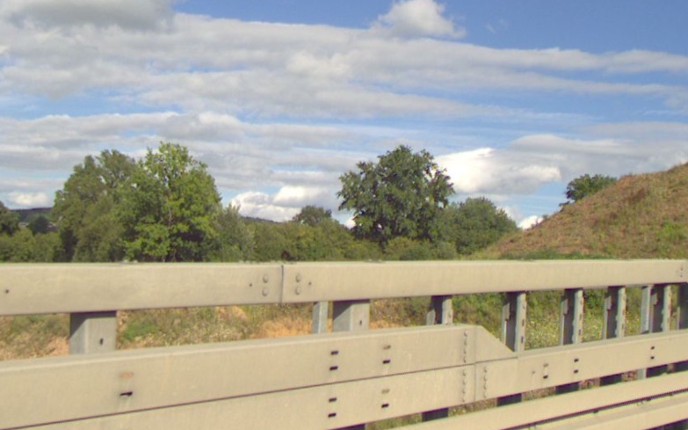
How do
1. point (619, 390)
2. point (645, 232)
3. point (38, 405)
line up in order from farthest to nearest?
point (645, 232) → point (38, 405) → point (619, 390)

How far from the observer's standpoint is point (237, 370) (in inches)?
1703

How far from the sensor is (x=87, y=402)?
138 feet

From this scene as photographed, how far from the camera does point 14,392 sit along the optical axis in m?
42.5

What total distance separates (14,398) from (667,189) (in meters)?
60.8

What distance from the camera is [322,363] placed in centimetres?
4278

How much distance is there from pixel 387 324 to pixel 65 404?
40.2 metres

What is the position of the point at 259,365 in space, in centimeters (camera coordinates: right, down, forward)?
(-433, 725, 4324)

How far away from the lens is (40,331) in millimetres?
50018

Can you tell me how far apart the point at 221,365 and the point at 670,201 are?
50.2 m

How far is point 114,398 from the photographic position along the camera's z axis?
42.4m

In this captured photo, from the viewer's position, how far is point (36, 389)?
144 ft

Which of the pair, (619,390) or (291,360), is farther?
(291,360)

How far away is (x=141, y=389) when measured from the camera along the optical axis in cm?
4287

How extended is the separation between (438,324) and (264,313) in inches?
1702

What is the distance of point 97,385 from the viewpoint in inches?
1710

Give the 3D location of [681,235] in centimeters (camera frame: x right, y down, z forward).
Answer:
(2679, 165, 7394)

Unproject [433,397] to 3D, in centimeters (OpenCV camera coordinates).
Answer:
(217, 437, 2206)

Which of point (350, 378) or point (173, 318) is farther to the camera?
point (173, 318)

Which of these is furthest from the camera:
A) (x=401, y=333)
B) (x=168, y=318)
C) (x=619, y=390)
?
(x=168, y=318)

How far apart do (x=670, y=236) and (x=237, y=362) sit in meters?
44.1

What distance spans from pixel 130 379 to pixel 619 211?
51.8 meters

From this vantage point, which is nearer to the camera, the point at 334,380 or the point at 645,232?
the point at 334,380
